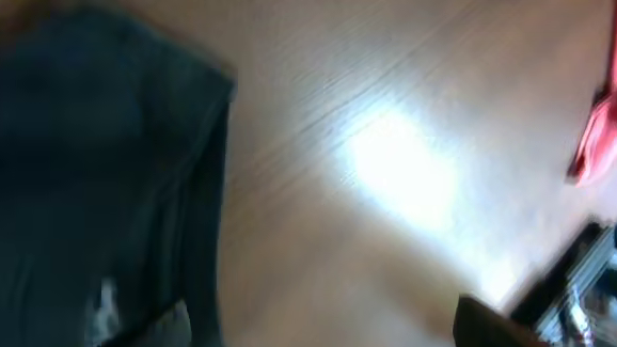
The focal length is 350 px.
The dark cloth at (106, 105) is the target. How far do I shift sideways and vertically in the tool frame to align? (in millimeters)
Left: 92 mm and up: 42 mm.
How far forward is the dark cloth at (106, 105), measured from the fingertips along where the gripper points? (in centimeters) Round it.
8 cm.
